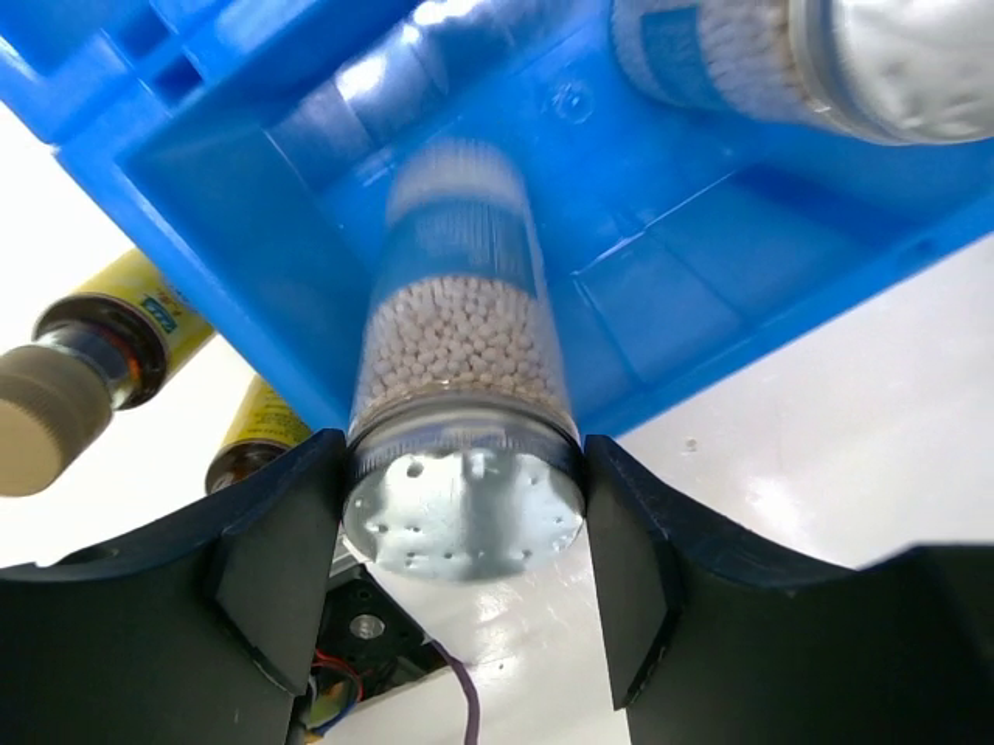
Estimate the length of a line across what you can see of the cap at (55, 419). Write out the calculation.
Real size ≈ 3.2 cm
Endpoints: (55, 349), (55, 477)
Size in pixels = 477 - 349 = 128 px
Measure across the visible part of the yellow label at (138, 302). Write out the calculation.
Real size ≈ 3.6 cm
Endpoints: (105, 269), (192, 355)
Size in pixels = √((192 - 105)² + (355 - 269)²) = 122 px
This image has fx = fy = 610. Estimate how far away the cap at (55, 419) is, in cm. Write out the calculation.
Depth = focal length × real size / size in pixels = 610 × 3.2 / 128 = 15.2 cm
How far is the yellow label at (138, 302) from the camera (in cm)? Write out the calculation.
Depth = focal length × real size / size in pixels = 610 × 3.6 / 122 = 18.0 cm
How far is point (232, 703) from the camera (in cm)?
6.5
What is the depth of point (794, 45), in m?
0.116
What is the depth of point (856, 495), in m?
0.343
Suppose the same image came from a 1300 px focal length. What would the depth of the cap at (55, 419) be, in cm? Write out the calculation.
Depth = focal length × real size / size in pixels = 1300 × 3.2 / 128 = 32.5 cm
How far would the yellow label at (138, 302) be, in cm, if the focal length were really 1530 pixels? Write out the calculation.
Depth = focal length × real size / size in pixels = 1530 × 3.6 / 122 = 45.1 cm
